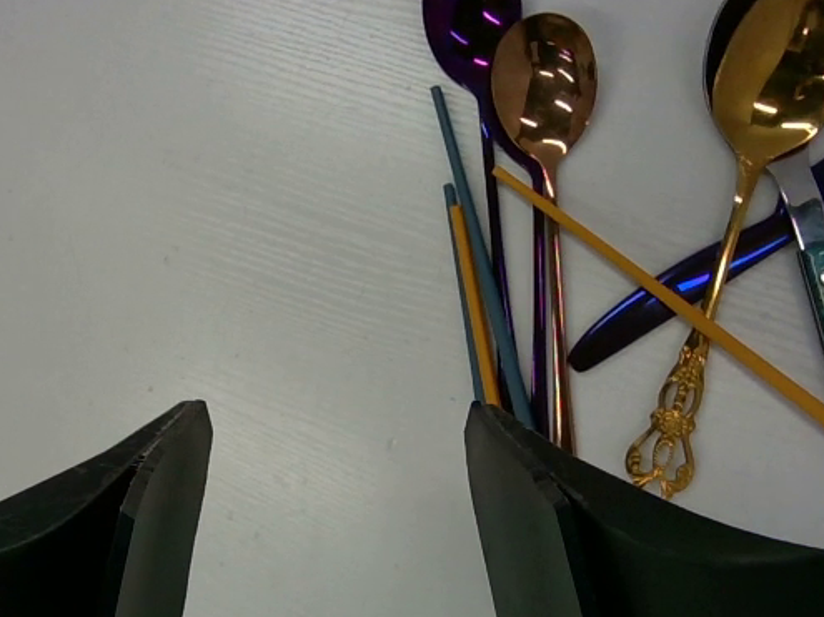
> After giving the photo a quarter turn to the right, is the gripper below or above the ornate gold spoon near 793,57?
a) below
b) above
b)
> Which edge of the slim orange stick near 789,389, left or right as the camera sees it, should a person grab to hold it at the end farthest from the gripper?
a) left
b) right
b)
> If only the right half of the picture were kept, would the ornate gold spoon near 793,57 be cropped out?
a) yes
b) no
b)
